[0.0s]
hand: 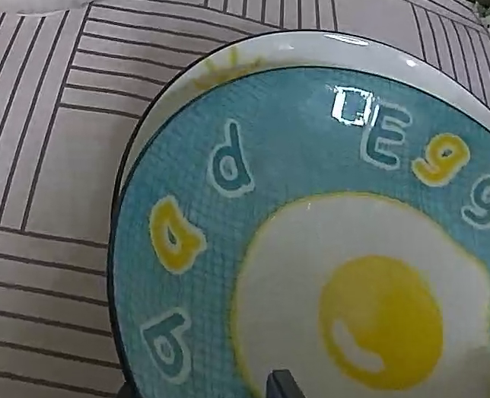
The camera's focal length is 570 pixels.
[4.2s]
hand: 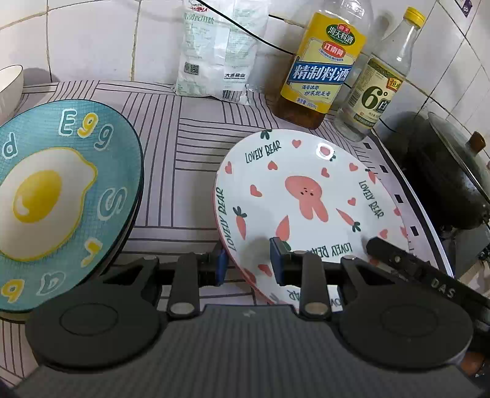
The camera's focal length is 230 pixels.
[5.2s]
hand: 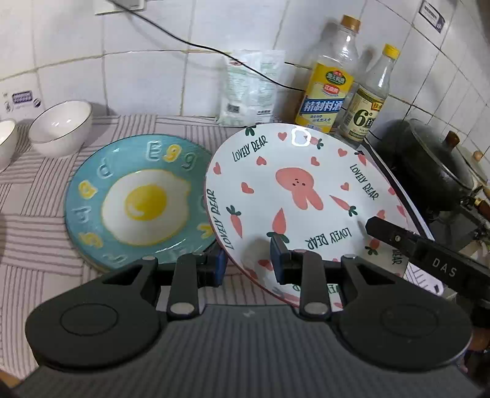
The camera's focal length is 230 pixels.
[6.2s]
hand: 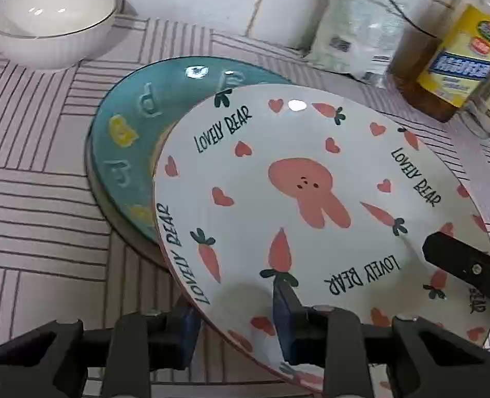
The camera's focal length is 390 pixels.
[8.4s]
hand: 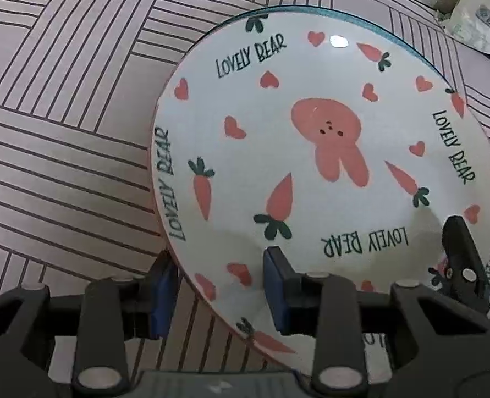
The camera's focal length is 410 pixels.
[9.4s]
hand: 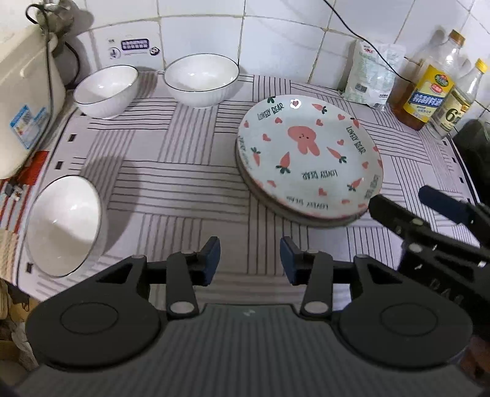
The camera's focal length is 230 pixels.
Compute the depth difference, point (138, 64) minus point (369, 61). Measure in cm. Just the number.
5.2
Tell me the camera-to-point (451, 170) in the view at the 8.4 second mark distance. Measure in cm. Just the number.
21.6
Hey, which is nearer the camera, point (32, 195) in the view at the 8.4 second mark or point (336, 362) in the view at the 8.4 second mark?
point (336, 362) in the view at the 8.4 second mark
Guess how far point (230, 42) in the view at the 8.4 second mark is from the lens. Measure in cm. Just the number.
19.8
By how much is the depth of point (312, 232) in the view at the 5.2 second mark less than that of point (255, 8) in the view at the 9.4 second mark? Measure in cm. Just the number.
10.4
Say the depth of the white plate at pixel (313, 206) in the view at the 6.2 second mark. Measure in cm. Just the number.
21.7
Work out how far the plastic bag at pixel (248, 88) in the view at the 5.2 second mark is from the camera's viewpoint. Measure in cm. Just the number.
35.3
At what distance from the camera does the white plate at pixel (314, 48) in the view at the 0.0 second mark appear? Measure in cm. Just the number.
23.2
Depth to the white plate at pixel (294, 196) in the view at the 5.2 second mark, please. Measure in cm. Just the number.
21.1
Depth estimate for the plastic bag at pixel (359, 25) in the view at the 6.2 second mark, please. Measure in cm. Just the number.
37.1
